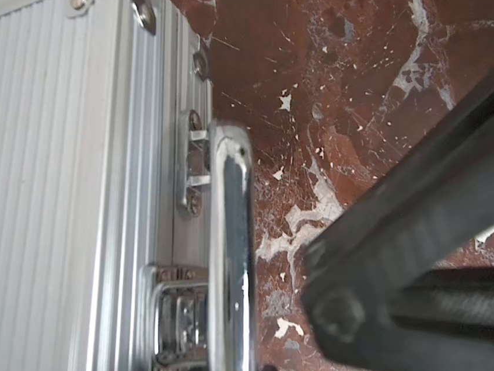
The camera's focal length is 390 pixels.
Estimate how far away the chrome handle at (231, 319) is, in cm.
8.8
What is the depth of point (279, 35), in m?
0.292
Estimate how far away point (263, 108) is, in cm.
27.5
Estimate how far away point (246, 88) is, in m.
0.278
